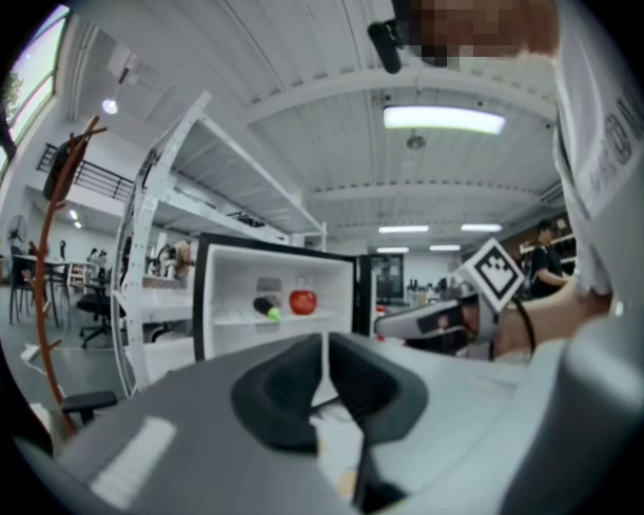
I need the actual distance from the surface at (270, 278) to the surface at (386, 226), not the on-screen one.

3986mm

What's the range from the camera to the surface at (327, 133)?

1605mm

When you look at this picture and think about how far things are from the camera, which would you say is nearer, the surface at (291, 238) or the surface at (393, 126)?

The surface at (393, 126)

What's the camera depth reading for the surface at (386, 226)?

3945mm

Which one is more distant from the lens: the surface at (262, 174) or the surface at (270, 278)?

The surface at (262, 174)

